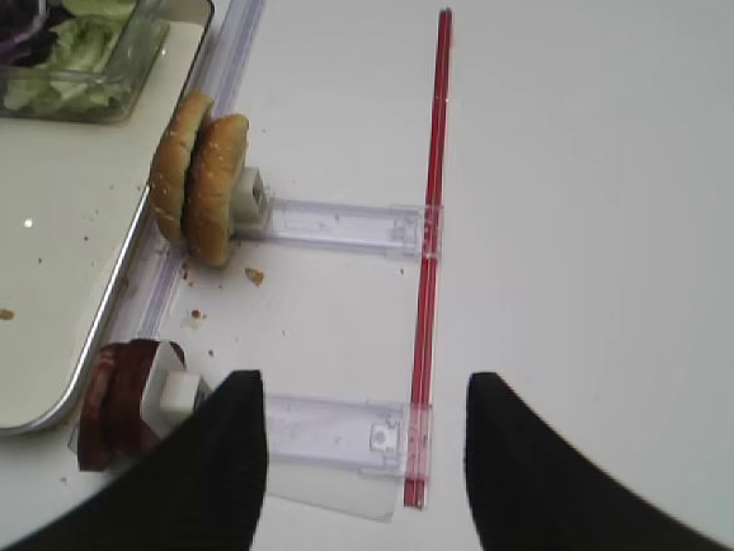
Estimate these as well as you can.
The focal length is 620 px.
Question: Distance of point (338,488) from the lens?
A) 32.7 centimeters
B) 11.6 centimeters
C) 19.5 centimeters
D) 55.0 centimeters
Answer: A)

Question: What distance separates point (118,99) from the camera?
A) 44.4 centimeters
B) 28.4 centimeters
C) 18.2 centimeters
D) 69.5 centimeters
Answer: A)

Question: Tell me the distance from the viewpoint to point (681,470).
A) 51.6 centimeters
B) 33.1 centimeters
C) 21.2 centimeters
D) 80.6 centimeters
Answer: B)

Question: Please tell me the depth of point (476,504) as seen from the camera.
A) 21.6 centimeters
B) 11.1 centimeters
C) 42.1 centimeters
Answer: B)

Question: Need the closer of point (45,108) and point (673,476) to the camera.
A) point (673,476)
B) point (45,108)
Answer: A)

